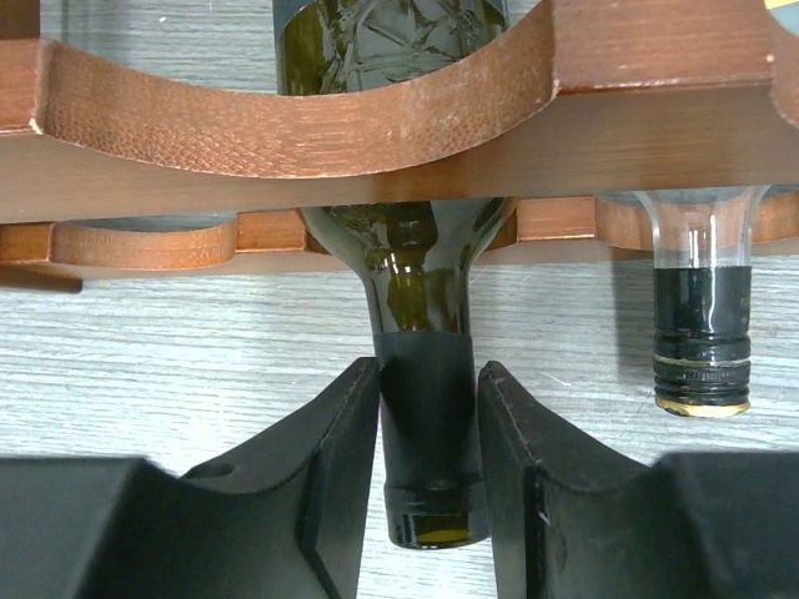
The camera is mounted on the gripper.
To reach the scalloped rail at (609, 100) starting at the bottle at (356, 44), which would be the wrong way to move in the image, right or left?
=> Left.
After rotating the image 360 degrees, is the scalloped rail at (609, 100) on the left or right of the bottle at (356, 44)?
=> Right.
